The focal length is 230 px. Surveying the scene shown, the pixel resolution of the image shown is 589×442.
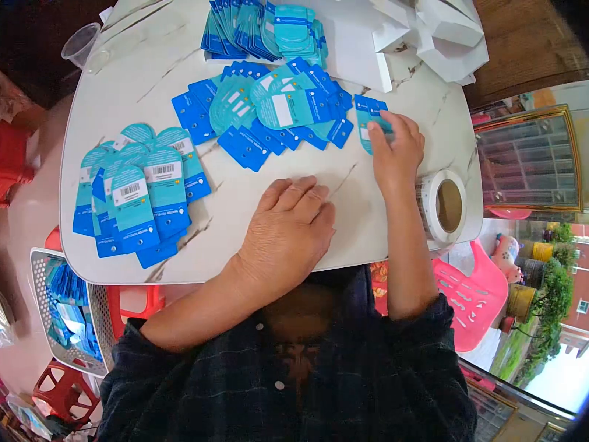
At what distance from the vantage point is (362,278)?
36.6 cm

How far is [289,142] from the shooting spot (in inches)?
10.30

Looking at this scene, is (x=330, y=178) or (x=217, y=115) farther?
(x=330, y=178)

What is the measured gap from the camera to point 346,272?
1.246ft

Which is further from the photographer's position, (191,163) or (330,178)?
(330,178)

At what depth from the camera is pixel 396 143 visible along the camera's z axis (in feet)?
0.870

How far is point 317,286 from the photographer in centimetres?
35.8

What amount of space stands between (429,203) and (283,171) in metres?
0.206

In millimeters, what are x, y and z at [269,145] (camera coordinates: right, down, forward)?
(-29, -88, 255)

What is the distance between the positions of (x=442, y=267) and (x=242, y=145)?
1036mm

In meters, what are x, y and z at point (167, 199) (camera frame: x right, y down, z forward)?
(-0.135, -0.023, 0.215)

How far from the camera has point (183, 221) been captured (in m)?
0.221

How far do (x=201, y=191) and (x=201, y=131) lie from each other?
0.070 m

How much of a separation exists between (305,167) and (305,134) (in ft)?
0.141

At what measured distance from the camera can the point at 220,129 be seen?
0.752 ft

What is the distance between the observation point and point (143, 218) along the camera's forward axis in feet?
0.662

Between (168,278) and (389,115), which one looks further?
(389,115)

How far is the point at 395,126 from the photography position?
0.895 feet

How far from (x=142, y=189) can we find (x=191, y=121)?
9.5 centimetres

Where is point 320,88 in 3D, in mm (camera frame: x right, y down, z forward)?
(36, -173, 260)

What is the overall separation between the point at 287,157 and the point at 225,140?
0.076 meters
